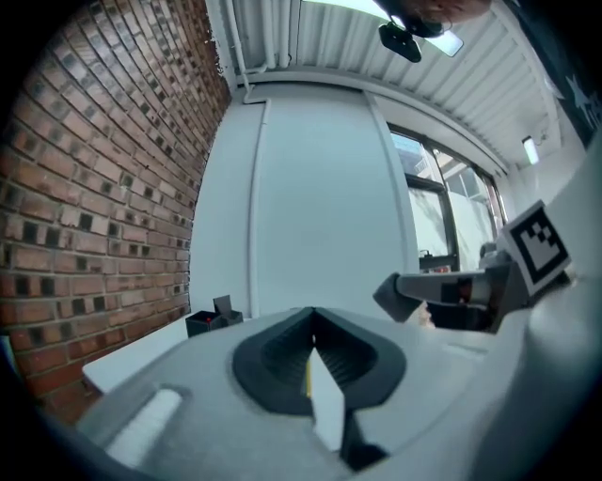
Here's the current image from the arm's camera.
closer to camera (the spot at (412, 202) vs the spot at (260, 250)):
the spot at (260, 250)
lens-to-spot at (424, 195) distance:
1118 mm
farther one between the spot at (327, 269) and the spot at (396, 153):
the spot at (396, 153)
